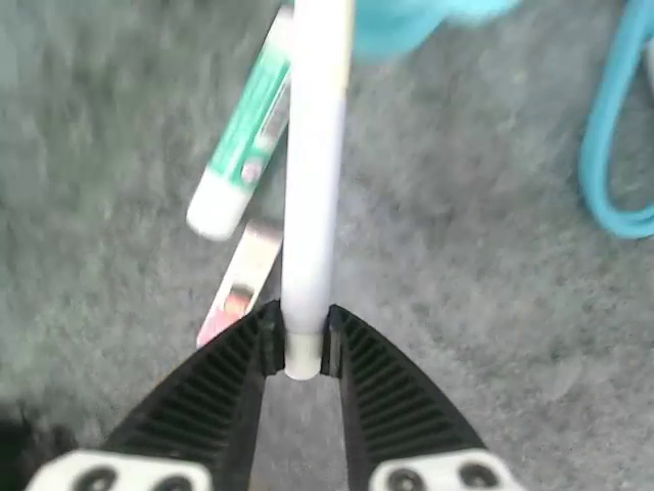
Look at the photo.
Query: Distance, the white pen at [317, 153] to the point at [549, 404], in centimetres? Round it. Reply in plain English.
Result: Straight-line distance, the white pen at [317, 153] to the point at [549, 404]: 20 centimetres.
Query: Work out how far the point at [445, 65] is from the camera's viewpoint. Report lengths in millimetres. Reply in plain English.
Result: The point at [445, 65] sits 175 millimetres from the camera.
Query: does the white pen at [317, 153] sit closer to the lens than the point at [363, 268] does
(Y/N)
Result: Y.
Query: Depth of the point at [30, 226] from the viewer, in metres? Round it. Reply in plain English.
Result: The point at [30, 226] sits 0.20 metres from the camera.
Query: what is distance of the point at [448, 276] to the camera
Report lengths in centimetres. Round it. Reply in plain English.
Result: Looking through the camera, the point at [448, 276] is about 21 centimetres away.
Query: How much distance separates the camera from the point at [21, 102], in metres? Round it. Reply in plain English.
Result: From where the picture was taken, the point at [21, 102] is about 0.18 metres away.
